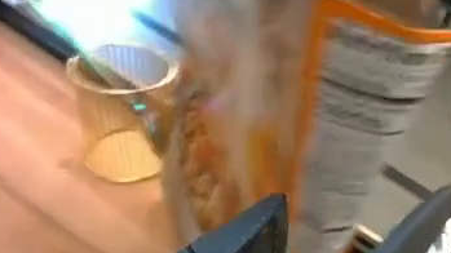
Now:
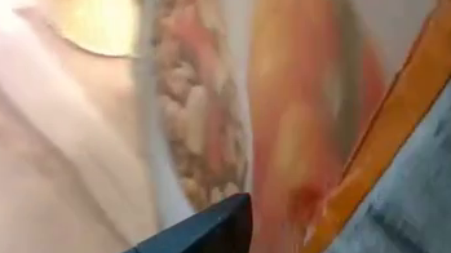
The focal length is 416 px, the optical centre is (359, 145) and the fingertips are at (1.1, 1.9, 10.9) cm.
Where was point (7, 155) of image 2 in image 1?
out of view
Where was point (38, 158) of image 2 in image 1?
out of view
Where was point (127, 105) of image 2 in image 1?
[160, 214]
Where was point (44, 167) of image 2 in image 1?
out of view
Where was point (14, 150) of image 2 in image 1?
out of view
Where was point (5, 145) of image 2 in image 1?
out of view
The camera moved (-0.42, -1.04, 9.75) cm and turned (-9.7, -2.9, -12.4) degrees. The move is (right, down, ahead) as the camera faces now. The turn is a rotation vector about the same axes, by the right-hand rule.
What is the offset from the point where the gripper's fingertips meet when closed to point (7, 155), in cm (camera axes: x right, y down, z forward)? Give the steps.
In image 1: out of view, so can't triangulate
Estimated depth ≈ 24.0 cm
Right of the camera ≈ -20.7 cm
Down from the camera ≈ 0.6 cm
Offset = (right, down, depth) − fingertips = (-20.7, 0.6, 24.0) − (1.1, 1.9, 10.9) = (-21.8, -1.3, 13.1) cm
Is that point where the fingertips would close? no
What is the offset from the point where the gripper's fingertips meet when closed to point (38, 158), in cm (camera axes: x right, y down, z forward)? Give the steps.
In image 1: out of view, so can't triangulate
Estimated depth ≈ 24.5 cm
Right of the camera ≈ -19.2 cm
Down from the camera ≈ 0.7 cm
Offset = (right, down, depth) − fingertips = (-19.2, 0.7, 24.5) − (1.1, 1.9, 10.9) = (-20.3, -1.2, 13.6) cm
Is that point where the fingertips would close? no
